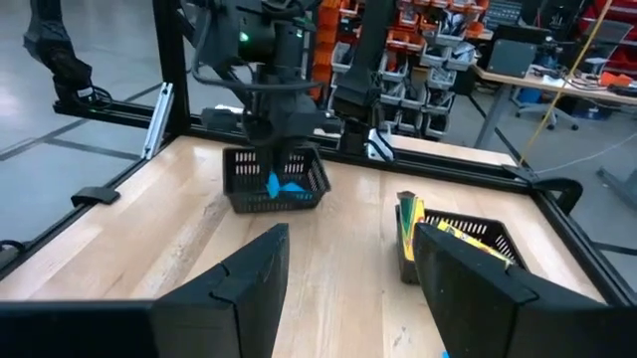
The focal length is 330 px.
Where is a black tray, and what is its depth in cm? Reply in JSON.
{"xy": [246, 174], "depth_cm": 53.3}
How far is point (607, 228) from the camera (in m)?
2.054
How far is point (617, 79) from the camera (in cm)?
209.8
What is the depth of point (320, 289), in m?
0.390
